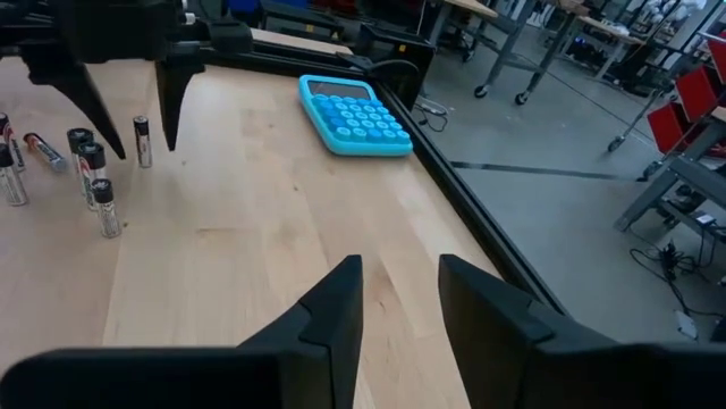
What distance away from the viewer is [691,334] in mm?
1686

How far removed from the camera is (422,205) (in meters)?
0.38

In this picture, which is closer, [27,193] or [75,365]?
[75,365]

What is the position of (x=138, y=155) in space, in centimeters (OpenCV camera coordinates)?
(-18.5, -4.2, 30.0)

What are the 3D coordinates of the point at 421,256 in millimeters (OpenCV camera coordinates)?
(50, 44, 322)

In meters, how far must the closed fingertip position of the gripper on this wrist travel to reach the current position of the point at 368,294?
0.17

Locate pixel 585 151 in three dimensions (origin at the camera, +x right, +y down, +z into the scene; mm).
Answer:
(1940, -476, 3198)

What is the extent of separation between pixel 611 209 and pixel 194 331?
9.439 ft

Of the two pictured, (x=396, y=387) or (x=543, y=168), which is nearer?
(x=396, y=387)

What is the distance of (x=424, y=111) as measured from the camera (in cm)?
282.2

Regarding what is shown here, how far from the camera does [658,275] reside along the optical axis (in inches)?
78.90

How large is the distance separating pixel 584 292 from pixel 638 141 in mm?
3085

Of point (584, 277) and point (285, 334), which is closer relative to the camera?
point (285, 334)

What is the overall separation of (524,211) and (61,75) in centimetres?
218.1

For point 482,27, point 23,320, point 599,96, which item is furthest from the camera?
point 599,96

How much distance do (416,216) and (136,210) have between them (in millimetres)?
240

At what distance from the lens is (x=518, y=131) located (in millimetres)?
3109

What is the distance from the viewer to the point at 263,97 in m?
0.46

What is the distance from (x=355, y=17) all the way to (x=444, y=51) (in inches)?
70.80

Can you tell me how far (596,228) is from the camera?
2.20 metres

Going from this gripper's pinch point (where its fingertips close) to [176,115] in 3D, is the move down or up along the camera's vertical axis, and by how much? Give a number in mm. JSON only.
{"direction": "up", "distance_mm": 91}

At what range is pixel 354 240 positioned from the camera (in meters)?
0.31

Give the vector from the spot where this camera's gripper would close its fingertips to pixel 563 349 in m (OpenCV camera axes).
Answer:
(0.020, 0.003, -0.053)

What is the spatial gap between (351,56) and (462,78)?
3.53 metres

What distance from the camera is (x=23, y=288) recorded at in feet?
0.67

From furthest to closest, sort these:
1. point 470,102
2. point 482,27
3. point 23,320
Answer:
point 482,27
point 470,102
point 23,320

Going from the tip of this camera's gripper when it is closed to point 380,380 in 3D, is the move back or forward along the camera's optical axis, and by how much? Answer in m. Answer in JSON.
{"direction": "forward", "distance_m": 0.116}
